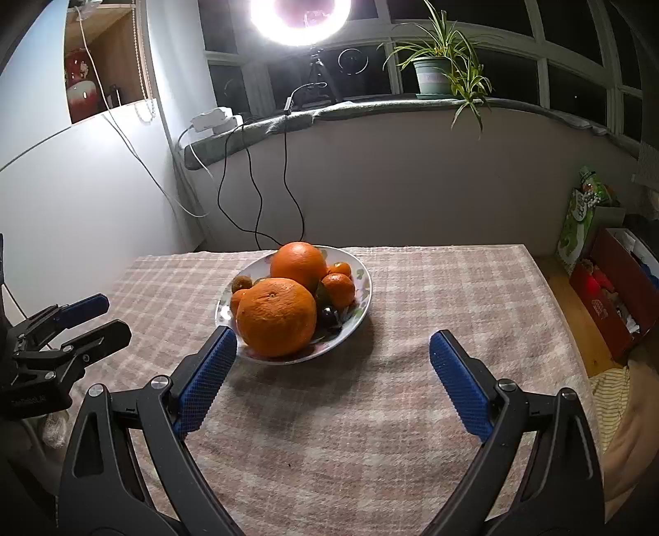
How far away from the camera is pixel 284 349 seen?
198mm

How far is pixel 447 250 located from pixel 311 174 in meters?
0.402

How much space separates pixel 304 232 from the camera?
722 mm

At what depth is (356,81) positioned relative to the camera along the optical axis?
108.8 centimetres

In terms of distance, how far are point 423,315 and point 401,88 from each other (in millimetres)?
1224

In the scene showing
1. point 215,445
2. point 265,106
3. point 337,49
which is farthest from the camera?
point 265,106

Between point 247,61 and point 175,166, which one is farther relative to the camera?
point 247,61

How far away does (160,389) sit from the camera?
62 mm

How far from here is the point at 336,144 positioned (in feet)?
1.822

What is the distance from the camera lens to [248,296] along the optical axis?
21.6 centimetres

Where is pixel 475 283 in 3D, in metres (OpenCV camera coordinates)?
(0.178, 0.028, 0.276)

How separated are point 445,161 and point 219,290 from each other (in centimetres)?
54.9

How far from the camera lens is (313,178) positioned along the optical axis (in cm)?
61.8

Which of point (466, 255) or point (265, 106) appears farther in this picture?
point (265, 106)

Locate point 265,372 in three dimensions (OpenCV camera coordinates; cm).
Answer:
(-6.5, 11.2, 23.0)

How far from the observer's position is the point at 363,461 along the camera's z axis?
0.146 m

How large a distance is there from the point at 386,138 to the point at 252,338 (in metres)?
0.514

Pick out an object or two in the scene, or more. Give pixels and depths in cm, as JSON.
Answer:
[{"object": "dark round fruit", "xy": [328, 316], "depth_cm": 23.1}]
